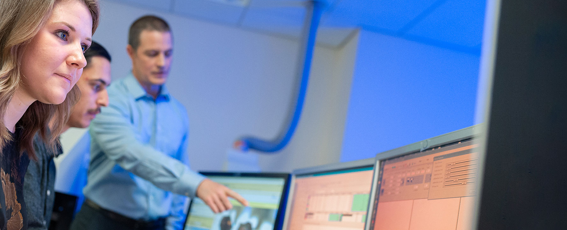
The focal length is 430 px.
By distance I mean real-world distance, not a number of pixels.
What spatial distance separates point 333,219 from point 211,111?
1792mm

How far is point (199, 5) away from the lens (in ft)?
8.64

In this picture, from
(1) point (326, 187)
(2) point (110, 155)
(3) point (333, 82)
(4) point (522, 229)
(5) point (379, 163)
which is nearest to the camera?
(4) point (522, 229)

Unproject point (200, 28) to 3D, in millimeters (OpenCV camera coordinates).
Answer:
(-545, -567, 2818)

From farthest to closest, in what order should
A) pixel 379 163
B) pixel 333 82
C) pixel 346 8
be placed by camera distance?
pixel 333 82
pixel 346 8
pixel 379 163

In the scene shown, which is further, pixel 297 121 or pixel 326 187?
pixel 297 121

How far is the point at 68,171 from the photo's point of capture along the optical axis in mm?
2061

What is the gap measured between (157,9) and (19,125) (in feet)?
6.53

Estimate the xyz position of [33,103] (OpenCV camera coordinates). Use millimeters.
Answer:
(-530, -25, 914)

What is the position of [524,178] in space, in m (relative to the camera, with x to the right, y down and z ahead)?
(0.18, 0.05, 0.32)

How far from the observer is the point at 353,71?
2.72 meters

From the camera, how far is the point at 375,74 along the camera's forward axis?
275 centimetres

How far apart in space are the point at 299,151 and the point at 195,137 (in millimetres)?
681

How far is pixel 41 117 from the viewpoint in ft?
3.02

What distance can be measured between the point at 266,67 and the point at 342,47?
1.83 feet

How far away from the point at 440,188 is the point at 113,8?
2453 mm

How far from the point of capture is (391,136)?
2.74 meters

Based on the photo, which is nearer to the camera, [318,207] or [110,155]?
[318,207]

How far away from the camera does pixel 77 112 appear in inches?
54.6

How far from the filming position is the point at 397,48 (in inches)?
111

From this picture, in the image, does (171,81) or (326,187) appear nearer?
(326,187)

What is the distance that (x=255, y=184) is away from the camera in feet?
4.59

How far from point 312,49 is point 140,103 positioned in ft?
3.94
